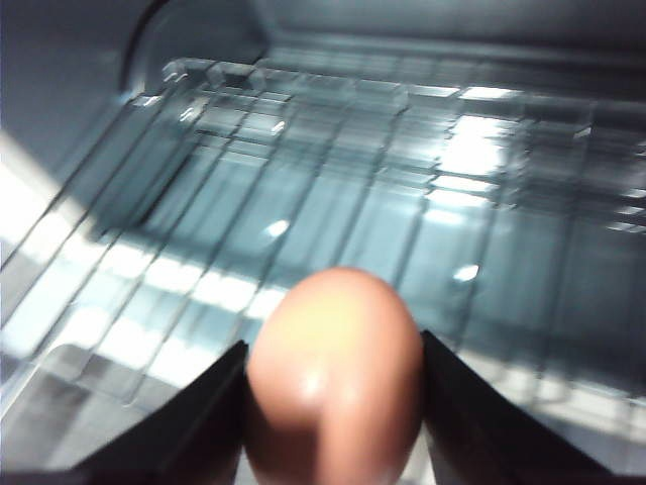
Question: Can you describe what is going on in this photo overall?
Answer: A gripper with dark fingers holds a smooth, reddish-brown egg in the foreground. Behind it is a shiny metal wire rack with a grey-blue surface beyond the wires. Bright reflections of light show in several places.

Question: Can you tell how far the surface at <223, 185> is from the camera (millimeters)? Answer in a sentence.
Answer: That's 270 millimeters.

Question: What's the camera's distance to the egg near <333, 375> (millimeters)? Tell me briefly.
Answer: Looks like 91 millimeters.

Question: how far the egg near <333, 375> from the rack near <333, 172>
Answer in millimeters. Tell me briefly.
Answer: Around 180 millimeters, point to point.

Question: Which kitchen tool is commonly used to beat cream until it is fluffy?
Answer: A whisk

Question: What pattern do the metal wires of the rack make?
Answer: The thin wires run side by side in long rows, with a few crossing them.

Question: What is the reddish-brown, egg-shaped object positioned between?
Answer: Two dark gripper fingers

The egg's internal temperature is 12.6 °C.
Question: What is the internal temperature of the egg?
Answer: The egg's internal temperature is 12.6 °C.

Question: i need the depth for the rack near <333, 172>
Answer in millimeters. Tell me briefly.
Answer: Looks like 258 millimeters.

